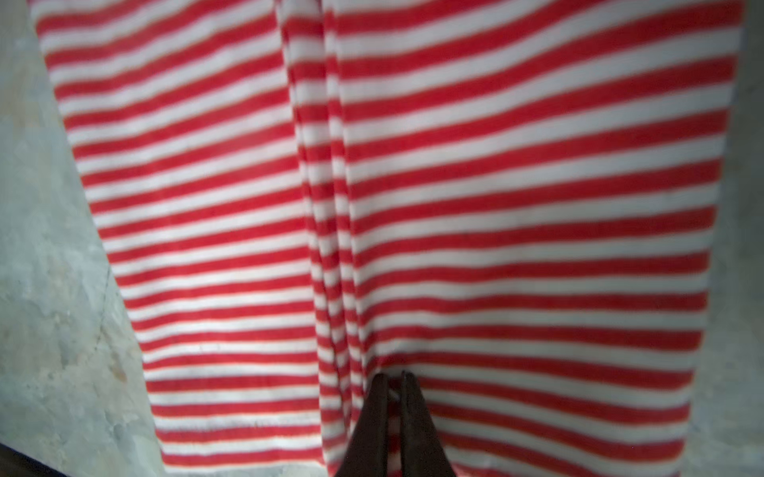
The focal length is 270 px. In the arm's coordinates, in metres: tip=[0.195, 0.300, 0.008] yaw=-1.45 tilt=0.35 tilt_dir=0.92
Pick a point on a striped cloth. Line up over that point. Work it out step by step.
Striped cloth: at (391, 186)
Spot straight below the gripper: (387, 389)
Offset right in the picture ≈ 0.000 m
Offset up in the picture ≈ 0.065 m
Picture right, in the arm's axes = (cos(yaw), sin(yaw)) = (cos(-1.45), sin(-1.45)) = (0.121, -0.993)
Picture up, in the arm's axes = (-sin(yaw), cos(yaw)) = (0.993, 0.121)
Move = offset right × picture right + offset up × picture up = 0.000 × (0.121, -0.993) + 0.065 × (0.993, 0.121) = (0.065, 0.008) m
Target = tip + move = (0.195, 0.300) + (0.065, 0.008) = (0.260, 0.308) m
Distance to move = √(0.065² + 0.008²) = 0.065 m
Already lined up (within 0.02 m)? 0.065 ≥ 0.02, so no
